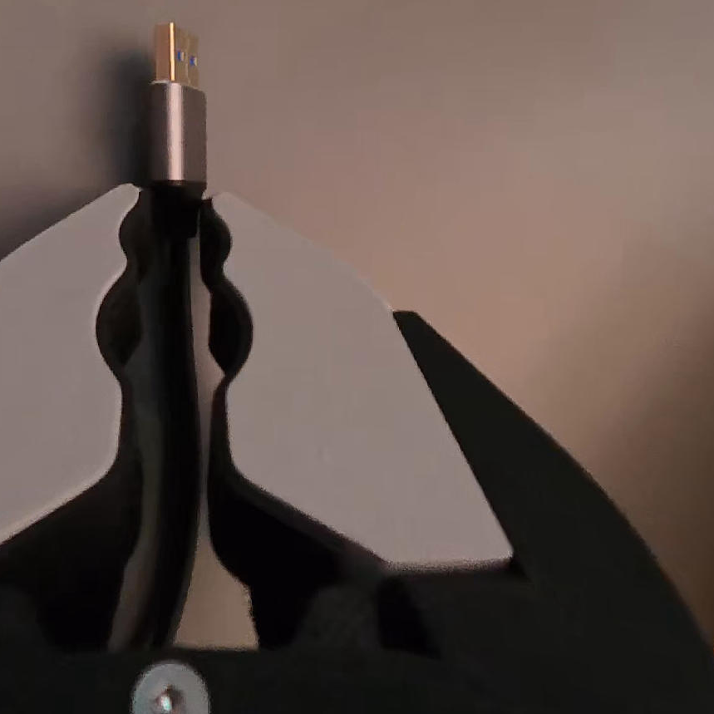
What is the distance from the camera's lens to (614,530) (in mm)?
80

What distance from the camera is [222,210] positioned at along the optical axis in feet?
0.377

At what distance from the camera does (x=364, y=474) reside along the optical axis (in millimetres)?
79

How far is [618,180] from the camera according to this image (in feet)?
0.692

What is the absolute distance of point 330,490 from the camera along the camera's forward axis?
0.076 metres

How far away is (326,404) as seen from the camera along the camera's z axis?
85 mm

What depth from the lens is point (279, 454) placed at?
0.257 feet

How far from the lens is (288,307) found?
98mm

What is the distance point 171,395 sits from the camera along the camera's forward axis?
0.137 meters
